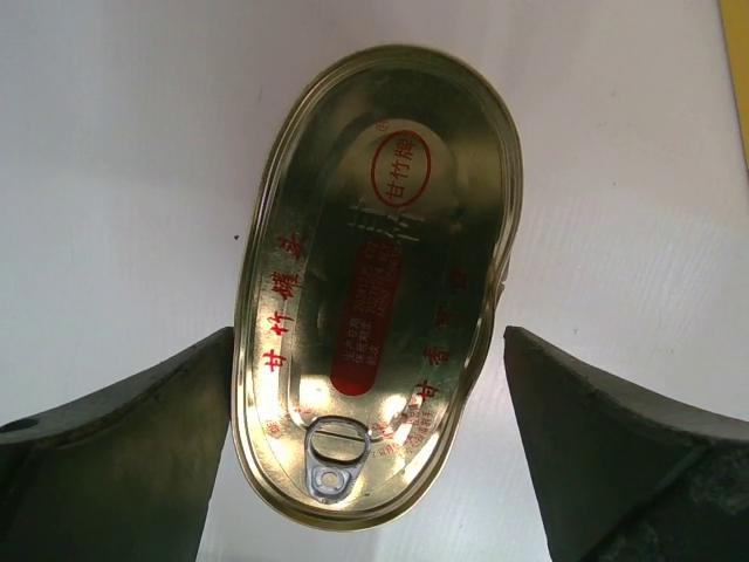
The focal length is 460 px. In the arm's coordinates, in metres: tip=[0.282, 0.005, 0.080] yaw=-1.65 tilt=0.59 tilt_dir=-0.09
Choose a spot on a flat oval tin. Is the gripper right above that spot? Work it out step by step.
Flat oval tin: at (375, 293)
Spot straight below the gripper: (371, 338)
Gap right in the image ~ 0.001 m
Gap up in the image ~ 0.020 m
Image right, in the arm's axes = (cos(yaw), sin(yaw)) = (cos(-1.65), sin(-1.65)) = (-0.079, -0.997)
Image up, in the arm's axes = (-sin(yaw), cos(yaw)) = (0.997, -0.079)
Move = gap right * image right + gap up * image up = 0.001 * (-0.079, -0.997) + 0.020 * (0.997, -0.079) = (0.020, -0.003) m
New position = tip + move = (0.282, 0.005) + (0.020, -0.003) = (0.302, 0.002) m
Distance to move = sqrt(0.020**2 + (-0.003)**2) = 0.02022 m
Lined up (within 0.02 m)? 0.02022 >= 0.02, so no
